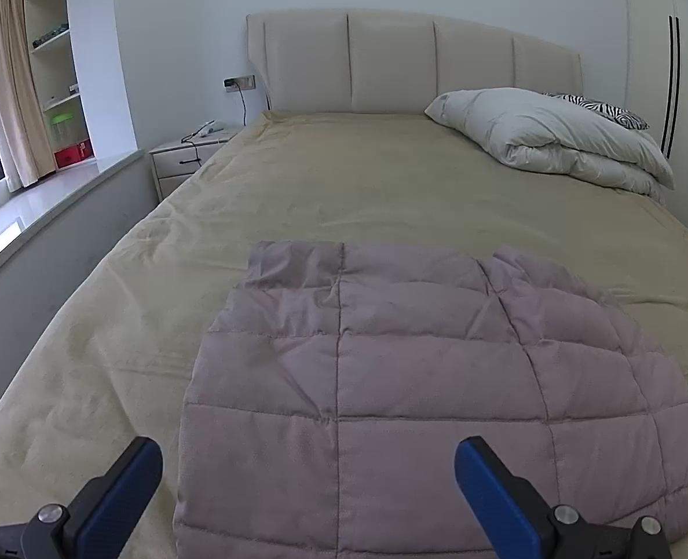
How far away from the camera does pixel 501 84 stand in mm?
1522

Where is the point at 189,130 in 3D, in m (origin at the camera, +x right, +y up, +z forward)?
(-0.890, 0.926, 1.851)

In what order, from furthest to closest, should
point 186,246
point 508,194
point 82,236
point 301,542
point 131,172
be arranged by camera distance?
point 131,172
point 82,236
point 508,194
point 186,246
point 301,542

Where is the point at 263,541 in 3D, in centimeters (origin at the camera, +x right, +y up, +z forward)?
(-4.3, -14.7, 15.6)

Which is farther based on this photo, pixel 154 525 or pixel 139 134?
pixel 139 134

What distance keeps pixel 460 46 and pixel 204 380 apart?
190.3cm

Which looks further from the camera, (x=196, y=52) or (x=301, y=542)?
(x=196, y=52)

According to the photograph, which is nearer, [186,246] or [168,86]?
[186,246]

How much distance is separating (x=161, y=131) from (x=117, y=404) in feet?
6.485

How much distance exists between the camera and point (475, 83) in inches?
60.40

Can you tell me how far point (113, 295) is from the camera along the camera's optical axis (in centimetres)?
42.5

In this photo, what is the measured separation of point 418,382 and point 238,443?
0.139 m

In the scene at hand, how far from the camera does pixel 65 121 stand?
152.2 centimetres

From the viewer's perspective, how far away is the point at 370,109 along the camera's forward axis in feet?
5.432

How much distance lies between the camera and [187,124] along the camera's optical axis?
1830 millimetres

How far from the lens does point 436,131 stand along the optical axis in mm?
1404

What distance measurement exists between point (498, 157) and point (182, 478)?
1182mm

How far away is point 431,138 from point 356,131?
28.9 centimetres

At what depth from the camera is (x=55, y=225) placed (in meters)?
1.005

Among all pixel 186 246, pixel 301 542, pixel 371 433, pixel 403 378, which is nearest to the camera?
pixel 301 542

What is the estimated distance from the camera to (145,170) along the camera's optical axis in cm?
163.8

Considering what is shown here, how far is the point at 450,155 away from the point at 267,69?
1.135 m

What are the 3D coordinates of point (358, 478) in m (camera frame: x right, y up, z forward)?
(0.011, -0.118, 0.189)
